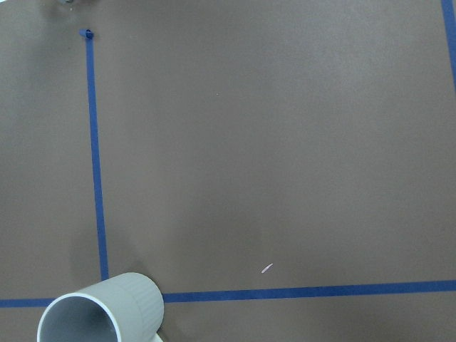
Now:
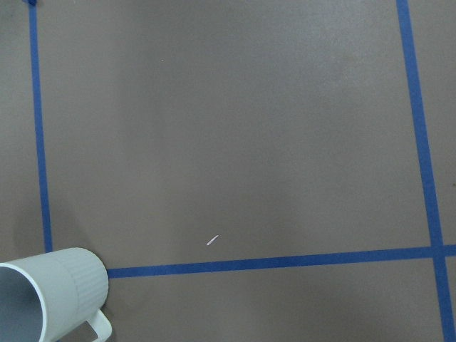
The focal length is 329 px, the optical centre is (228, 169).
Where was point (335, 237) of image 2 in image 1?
[389, 268]
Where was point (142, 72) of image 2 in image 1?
[197, 105]
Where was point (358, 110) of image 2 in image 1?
[410, 145]
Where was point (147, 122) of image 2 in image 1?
[202, 153]
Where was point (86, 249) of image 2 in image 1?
[142, 274]
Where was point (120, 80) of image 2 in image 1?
[176, 112]
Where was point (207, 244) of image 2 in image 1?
[262, 272]
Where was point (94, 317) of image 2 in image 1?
[151, 341]
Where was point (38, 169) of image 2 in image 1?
[95, 195]
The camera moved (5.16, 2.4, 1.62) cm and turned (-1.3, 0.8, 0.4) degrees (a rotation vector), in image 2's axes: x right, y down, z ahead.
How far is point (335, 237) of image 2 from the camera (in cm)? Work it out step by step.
Same point in image 1: (389, 268)
Lens distortion: small
Corrected for the turn = (389, 268) rotated by (1.3, -0.8, -0.4) degrees = (383, 258)
Parallax in x = 383 - 335 = 48 px
Pixels from centre = 383 - 228 = 155 px
Depth = (focal length * move right - pixels from centre * move ahead) / parallax = (329 * 5.16 - 155 * 1.62) / 48 = (1697.64 - 251.1) / 48 = 1446.54 / 48 = 30.1 cm
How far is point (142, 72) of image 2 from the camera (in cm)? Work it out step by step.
Same point in image 1: (197, 105)
Lens distortion: small
Corrected for the turn = (197, 105) rotated by (1.3, -0.8, -0.4) degrees = (192, 97)
Parallax in x = 192 - 142 = 50 px
Pixels from centre = 192 - 228 = -36 px
Depth = (focal length * move right - pixels from centre * move ahead) / parallax = (329 * 5.16 - (-36) * 1.62) / 50 = (1697.64 - (-58.32)) / 50 = 1755.96 / 50 = 35.1 cm
